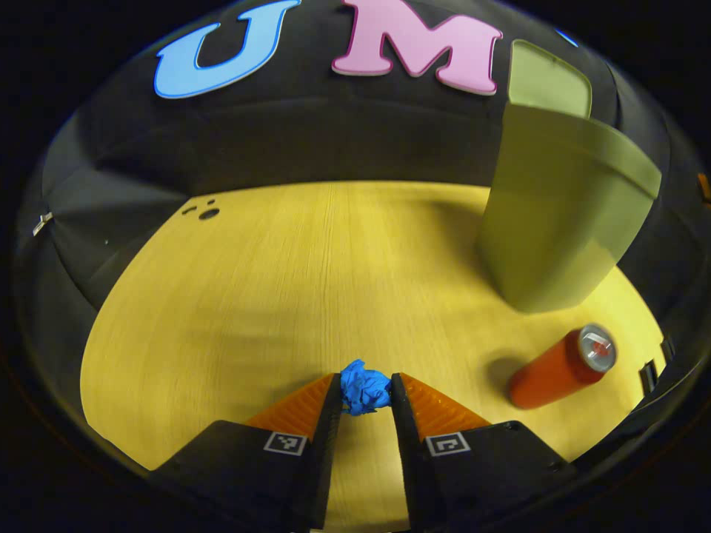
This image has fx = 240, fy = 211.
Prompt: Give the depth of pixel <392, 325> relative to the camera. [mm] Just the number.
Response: 269

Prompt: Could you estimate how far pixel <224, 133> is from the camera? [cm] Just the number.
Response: 38.1

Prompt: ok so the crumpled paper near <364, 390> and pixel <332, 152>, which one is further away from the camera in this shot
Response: pixel <332, 152>

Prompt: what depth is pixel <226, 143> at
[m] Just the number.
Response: 0.405

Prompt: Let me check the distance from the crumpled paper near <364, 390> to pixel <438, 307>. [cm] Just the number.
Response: 19.7

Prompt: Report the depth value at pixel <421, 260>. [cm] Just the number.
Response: 36.1

